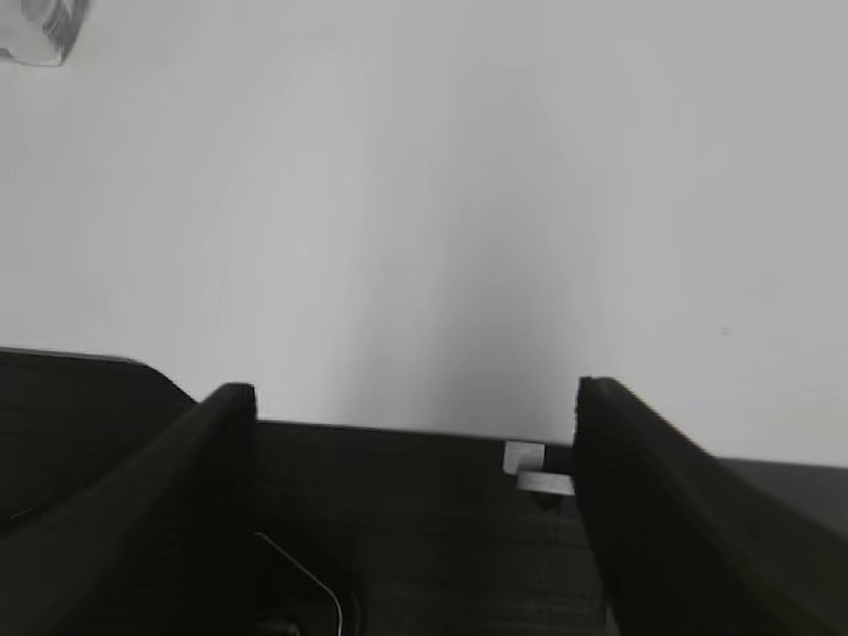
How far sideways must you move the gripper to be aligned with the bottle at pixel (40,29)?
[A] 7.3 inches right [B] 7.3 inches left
[B]
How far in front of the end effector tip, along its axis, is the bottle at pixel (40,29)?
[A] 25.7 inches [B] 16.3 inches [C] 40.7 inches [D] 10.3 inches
[D]
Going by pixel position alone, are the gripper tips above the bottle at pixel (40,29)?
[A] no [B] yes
[A]
